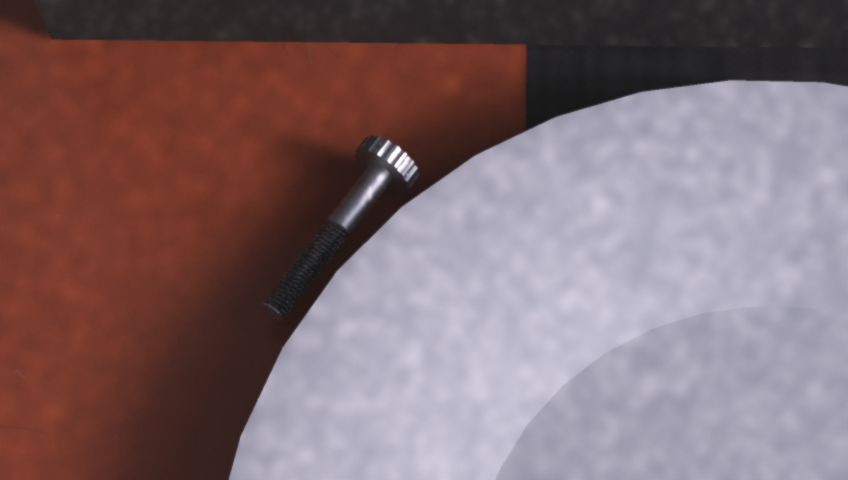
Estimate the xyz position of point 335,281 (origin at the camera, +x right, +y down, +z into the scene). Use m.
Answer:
(-0.018, 0.008, 0.296)

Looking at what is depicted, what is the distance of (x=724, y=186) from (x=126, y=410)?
0.434 feet

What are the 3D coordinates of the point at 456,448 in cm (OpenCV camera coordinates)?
(0.6, 4.1, 28.9)

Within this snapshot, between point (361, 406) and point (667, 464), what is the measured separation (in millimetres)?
61

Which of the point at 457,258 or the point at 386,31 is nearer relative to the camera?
the point at 457,258

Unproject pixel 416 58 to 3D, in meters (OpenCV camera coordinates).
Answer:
(-0.002, -0.042, 0.338)

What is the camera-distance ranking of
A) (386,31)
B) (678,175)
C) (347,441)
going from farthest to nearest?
(386,31), (678,175), (347,441)

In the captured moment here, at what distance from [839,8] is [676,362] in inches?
3.49

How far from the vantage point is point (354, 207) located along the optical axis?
1.018 ft

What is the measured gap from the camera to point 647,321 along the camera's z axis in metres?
0.30

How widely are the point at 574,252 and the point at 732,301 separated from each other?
3.4 cm

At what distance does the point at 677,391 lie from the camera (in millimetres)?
297

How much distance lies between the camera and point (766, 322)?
11.95 inches

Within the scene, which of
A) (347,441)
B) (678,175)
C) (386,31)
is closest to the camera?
(347,441)

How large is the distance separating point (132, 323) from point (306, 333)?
0.04 meters

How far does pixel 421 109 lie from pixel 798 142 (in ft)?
0.27

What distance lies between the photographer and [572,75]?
1.099ft

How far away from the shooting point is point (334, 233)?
308mm

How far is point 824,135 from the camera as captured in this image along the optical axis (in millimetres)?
311

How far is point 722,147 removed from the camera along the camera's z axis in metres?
0.31

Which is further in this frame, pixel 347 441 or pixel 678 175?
pixel 678 175

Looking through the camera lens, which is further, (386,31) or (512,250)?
(386,31)

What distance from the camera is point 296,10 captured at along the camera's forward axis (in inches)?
12.93
